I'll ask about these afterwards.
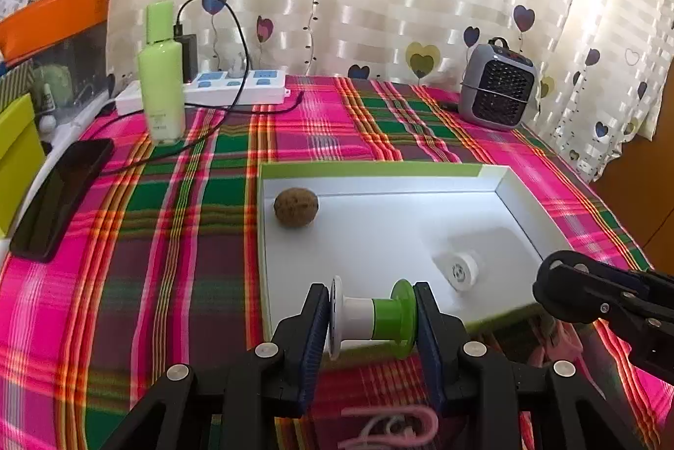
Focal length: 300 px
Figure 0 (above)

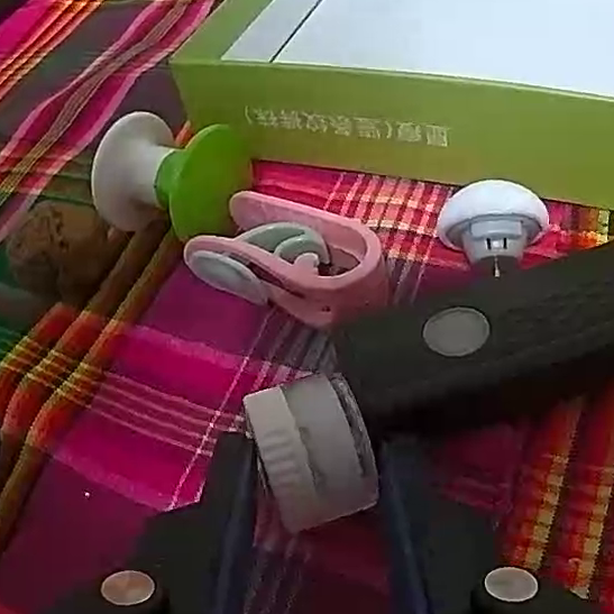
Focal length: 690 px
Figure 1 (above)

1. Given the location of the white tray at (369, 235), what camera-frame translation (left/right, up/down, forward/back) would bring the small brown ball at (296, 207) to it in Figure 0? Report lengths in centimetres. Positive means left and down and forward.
[-5.2, 2.1, 2.2]
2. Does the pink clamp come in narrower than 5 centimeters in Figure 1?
yes
